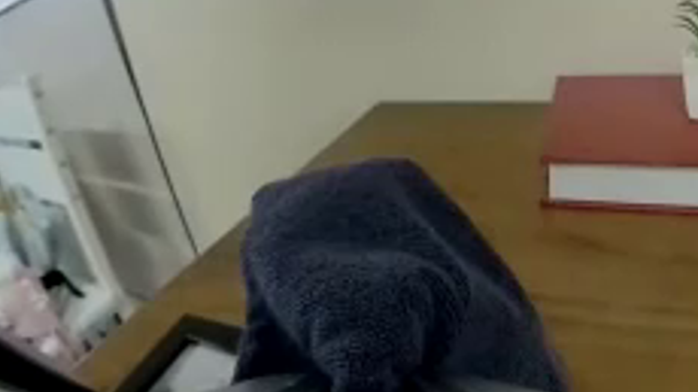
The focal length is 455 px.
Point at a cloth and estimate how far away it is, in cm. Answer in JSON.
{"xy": [365, 275], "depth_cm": 10.6}
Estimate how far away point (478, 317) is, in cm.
11.2
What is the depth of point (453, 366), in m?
0.11
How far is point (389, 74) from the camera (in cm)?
52.3
